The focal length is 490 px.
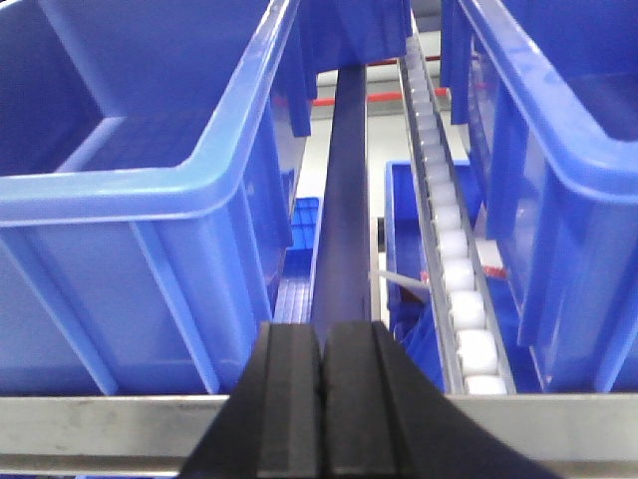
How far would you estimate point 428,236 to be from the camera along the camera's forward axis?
43.3 centimetres

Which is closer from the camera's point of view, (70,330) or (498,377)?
(70,330)

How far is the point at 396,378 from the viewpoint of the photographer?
88 millimetres

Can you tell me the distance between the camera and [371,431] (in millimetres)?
80

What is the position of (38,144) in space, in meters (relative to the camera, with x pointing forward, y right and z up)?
(0.585, -0.328, 0.094)

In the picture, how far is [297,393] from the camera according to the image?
8.7 cm

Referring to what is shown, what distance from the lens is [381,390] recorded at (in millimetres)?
90

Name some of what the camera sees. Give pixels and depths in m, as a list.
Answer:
- roller track (451, 279): 0.386 m

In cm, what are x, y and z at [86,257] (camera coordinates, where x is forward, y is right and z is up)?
(23.1, -10.7, -1.6)

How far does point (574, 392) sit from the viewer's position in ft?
0.930

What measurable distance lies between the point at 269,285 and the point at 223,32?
15.05 inches

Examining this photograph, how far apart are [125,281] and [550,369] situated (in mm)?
230

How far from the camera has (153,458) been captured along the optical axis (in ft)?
1.050

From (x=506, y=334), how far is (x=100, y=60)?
57.2 cm

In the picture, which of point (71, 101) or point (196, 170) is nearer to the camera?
point (196, 170)

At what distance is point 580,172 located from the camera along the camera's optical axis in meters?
0.187

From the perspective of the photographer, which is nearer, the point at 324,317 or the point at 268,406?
the point at 268,406

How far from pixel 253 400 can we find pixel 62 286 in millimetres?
200
